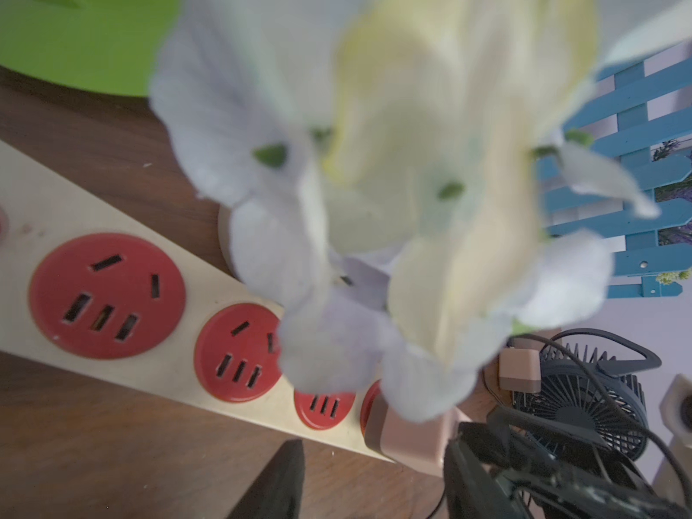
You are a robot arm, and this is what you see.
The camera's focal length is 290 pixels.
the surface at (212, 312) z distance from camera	135 mm.
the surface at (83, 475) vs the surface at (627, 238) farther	The surface at (627, 238).
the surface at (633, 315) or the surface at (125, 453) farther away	The surface at (633, 315).
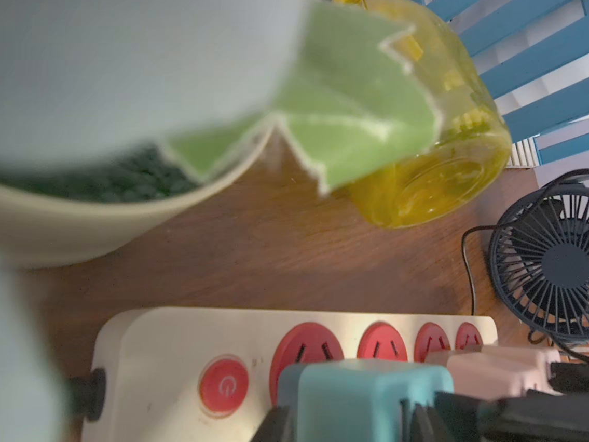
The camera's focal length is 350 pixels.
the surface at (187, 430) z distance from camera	121 mm.
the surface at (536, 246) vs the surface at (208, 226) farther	The surface at (536, 246).
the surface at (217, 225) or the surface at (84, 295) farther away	The surface at (217, 225).
